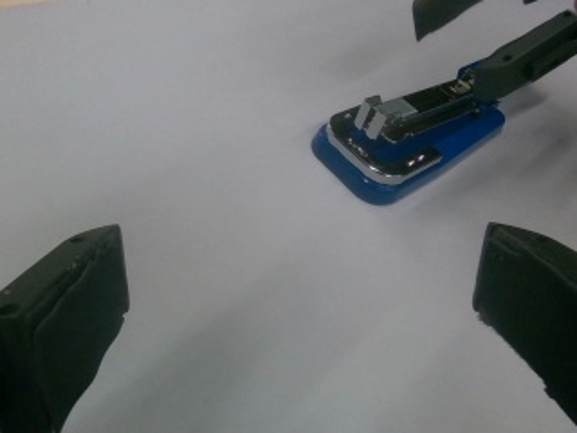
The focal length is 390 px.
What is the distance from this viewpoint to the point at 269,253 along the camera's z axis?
0.17 metres

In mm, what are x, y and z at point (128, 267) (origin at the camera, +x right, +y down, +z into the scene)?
(-64, 21, 153)

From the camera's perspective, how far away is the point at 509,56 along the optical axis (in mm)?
188

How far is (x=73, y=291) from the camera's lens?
6.8 cm

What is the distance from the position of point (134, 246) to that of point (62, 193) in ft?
0.14

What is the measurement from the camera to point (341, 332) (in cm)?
15.7

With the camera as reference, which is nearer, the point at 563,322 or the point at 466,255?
the point at 563,322

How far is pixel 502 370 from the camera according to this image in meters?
0.16

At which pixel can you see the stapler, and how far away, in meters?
(404, 150), 0.211 meters

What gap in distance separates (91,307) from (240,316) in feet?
0.27

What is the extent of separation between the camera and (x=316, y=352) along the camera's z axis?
149mm

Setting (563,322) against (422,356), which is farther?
(422,356)

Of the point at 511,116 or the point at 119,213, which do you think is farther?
the point at 511,116

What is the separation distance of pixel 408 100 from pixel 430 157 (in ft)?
0.11

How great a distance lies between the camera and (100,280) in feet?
0.25

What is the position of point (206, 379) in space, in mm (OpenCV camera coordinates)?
(-29, 57, 134)

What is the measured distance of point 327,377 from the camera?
14.4 cm

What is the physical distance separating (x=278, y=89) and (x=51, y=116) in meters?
0.13
